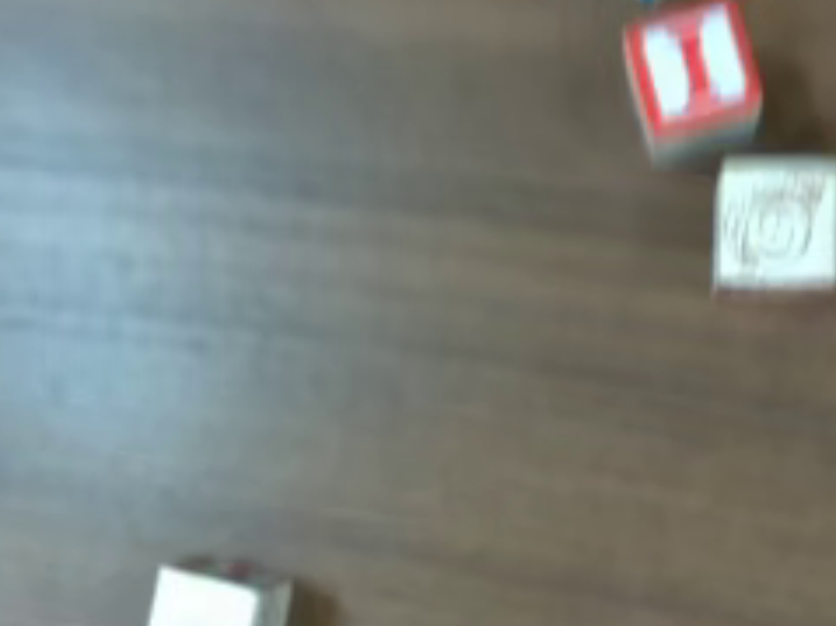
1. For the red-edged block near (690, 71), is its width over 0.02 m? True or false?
true
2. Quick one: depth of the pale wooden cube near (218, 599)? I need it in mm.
309 mm
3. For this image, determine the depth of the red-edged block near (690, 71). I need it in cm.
29.7 cm
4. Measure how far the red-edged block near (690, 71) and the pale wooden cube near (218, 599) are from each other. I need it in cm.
19.0 cm
